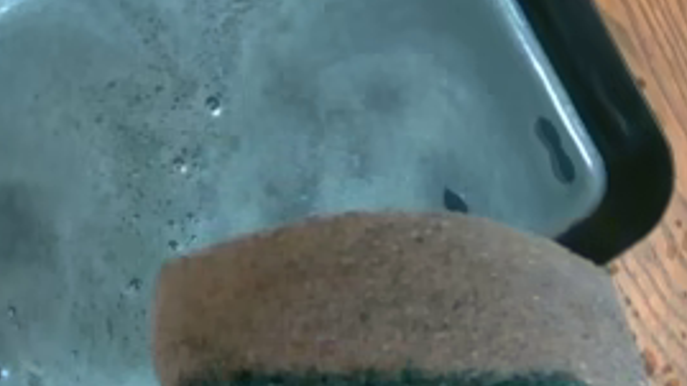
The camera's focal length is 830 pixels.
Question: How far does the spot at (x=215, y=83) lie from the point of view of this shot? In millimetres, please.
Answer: 286 mm from the camera.

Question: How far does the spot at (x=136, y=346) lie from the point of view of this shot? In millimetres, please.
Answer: 279 mm from the camera.

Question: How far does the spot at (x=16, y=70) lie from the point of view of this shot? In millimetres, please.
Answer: 274 mm from the camera.

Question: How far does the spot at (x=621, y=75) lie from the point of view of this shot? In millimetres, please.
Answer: 281 mm from the camera.

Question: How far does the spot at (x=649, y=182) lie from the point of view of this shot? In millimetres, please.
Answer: 285 mm from the camera.

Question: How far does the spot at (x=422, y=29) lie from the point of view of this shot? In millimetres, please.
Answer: 299 mm from the camera.

